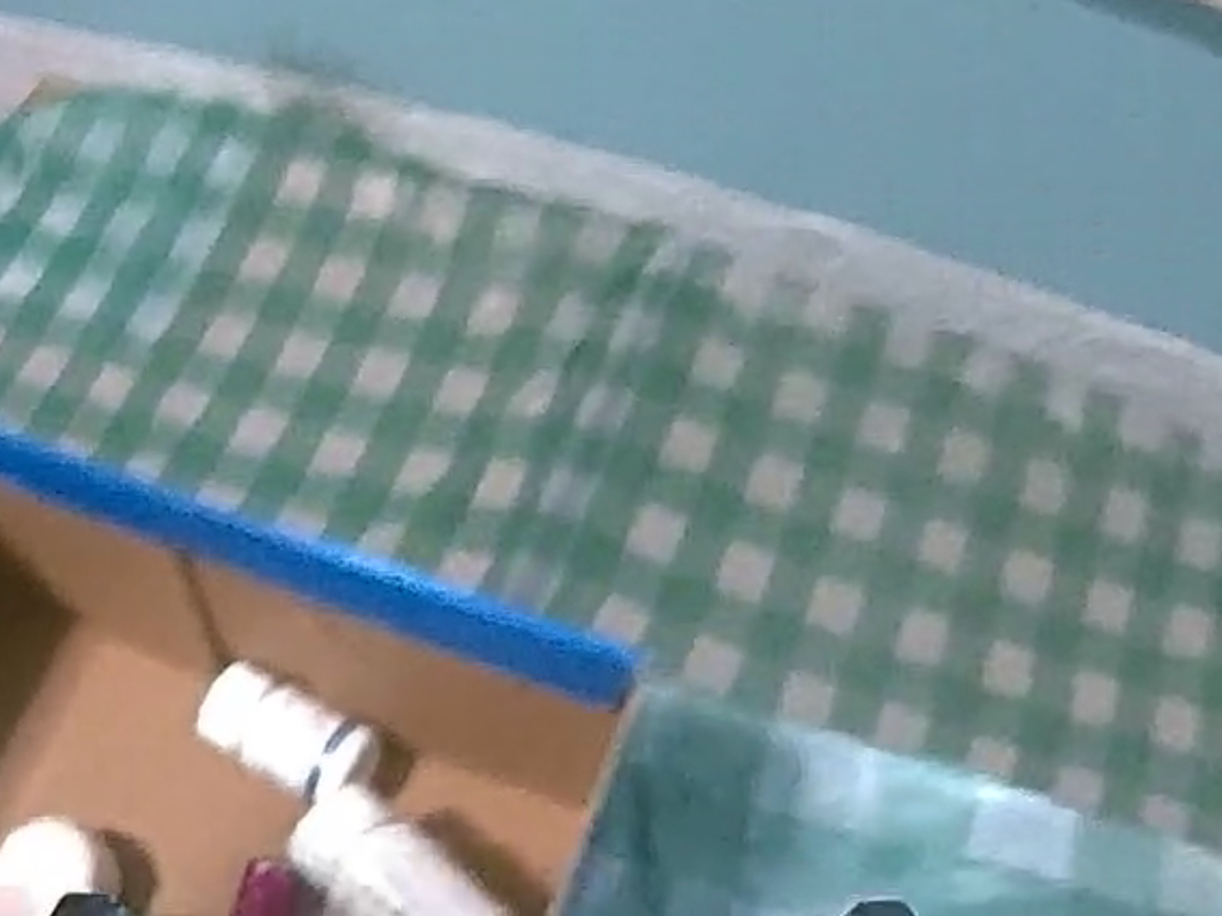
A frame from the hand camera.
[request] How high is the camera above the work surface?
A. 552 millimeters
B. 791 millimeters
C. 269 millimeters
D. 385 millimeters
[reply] D
